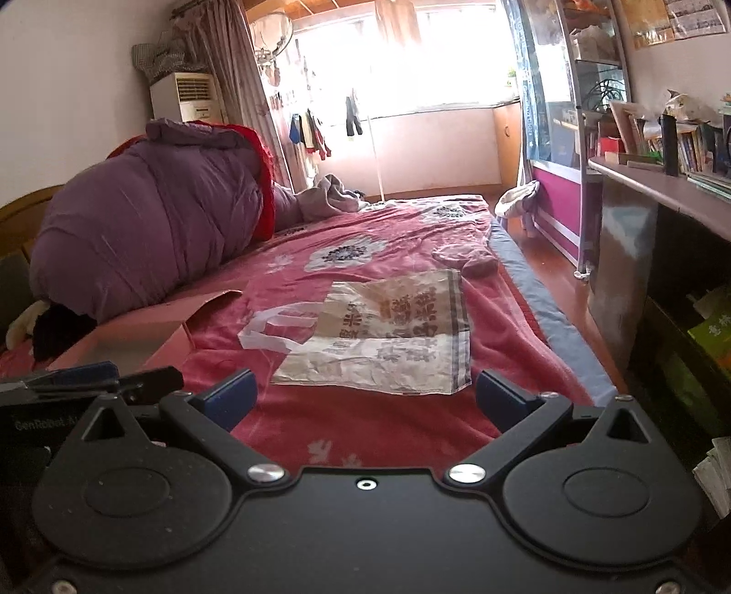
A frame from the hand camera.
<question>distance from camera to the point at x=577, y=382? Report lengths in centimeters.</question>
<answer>32.8 centimeters</answer>
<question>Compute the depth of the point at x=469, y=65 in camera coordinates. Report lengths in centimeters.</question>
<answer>299.6 centimeters</answer>
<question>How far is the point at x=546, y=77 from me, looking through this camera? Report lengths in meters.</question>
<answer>1.566 meters</answer>
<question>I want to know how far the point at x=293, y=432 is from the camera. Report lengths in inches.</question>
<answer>15.1 inches</answer>
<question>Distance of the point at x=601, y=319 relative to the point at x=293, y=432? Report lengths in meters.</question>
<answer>1.242 meters</answer>
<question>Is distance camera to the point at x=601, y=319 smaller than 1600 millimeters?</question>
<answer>yes</answer>
